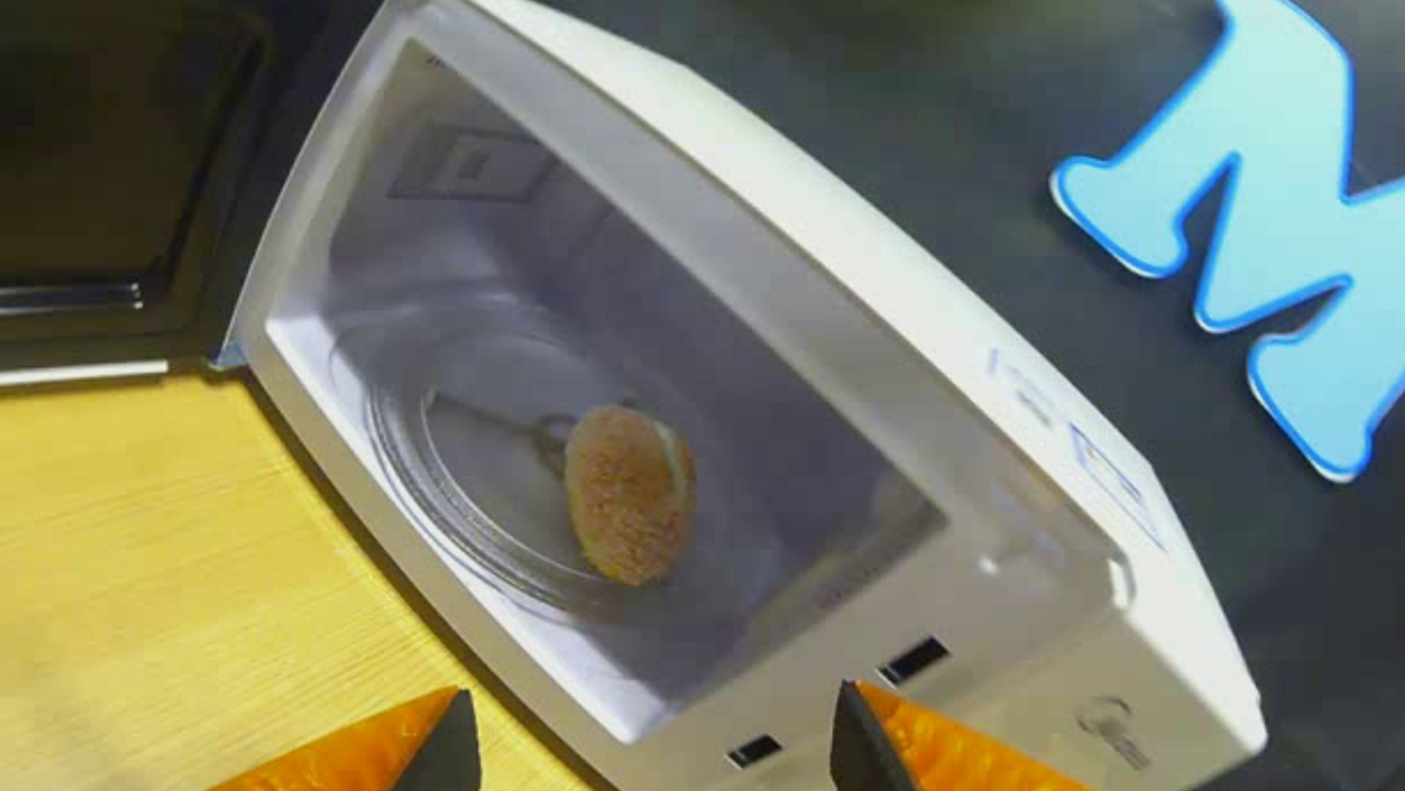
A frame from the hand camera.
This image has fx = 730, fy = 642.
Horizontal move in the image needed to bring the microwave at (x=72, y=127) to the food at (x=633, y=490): right.
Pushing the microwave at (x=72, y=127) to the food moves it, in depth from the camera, farther
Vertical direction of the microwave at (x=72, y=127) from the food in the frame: up
